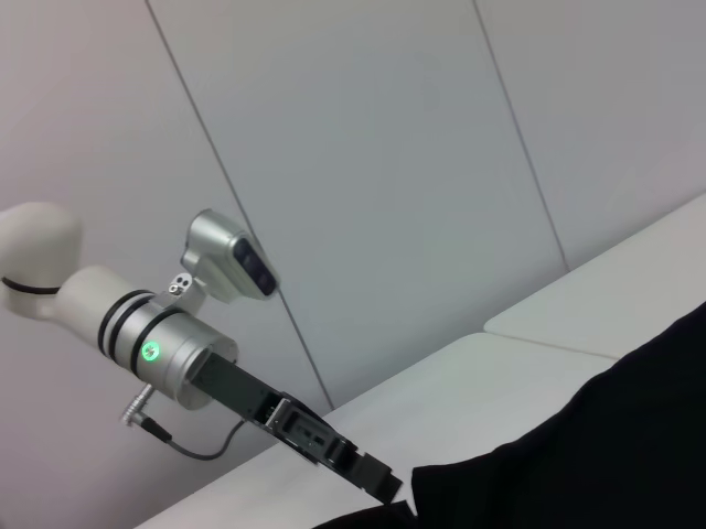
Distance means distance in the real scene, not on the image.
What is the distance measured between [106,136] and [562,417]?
1.790 feet

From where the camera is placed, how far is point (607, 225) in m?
0.95

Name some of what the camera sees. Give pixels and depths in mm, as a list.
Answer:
- pale panelled wall [364, 165]: 834 mm
- shirt [596, 452]: 500 mm

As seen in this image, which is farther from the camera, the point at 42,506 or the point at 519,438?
the point at 42,506

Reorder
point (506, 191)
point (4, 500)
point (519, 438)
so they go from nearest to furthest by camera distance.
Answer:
point (519, 438), point (4, 500), point (506, 191)

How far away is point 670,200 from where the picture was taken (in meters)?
0.98

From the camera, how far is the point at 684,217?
3.042ft

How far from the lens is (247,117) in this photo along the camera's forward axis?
30.65 inches

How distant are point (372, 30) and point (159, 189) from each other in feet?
1.04

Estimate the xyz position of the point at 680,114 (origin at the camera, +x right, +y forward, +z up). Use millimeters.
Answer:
(456, 958, 216)

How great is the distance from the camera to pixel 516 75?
0.88 m

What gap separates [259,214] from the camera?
2.631 ft

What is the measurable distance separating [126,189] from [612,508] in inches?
22.75

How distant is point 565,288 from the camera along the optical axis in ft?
2.85

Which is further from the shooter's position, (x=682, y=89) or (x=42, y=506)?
(x=682, y=89)

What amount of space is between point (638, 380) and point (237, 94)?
1.699 ft

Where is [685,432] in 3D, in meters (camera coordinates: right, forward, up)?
(0.233, 0.481, -0.119)

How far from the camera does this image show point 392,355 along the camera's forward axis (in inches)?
34.77
